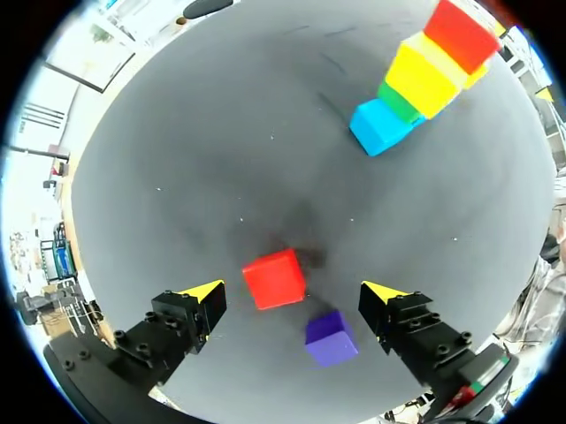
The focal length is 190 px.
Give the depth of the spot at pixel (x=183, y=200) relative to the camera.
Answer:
14.5 cm
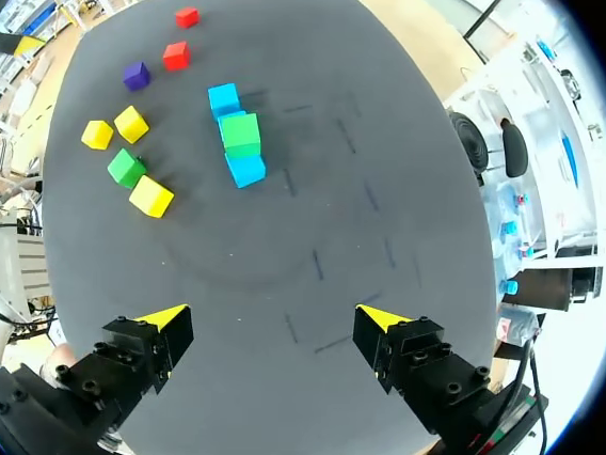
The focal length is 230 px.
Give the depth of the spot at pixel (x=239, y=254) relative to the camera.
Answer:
21.3 cm
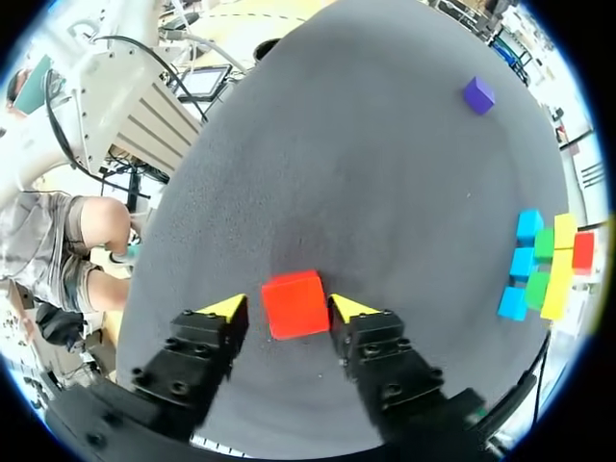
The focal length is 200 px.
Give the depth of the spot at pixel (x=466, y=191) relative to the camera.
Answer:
12.0 cm
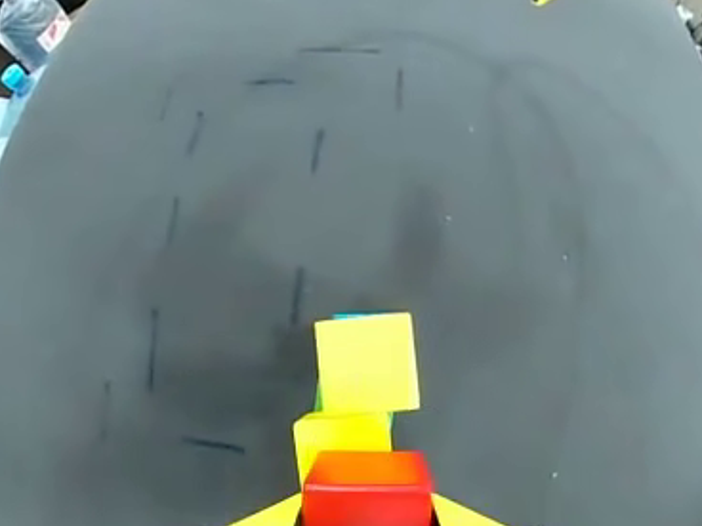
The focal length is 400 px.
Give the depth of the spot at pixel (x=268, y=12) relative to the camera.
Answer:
28.2 cm
